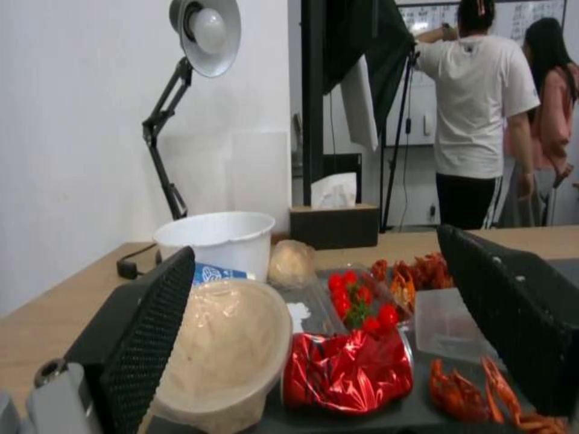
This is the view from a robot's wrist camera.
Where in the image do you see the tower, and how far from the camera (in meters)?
The camera can't see the tower from here.
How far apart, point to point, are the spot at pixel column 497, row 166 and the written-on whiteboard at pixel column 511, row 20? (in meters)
Just about 1.65 m.
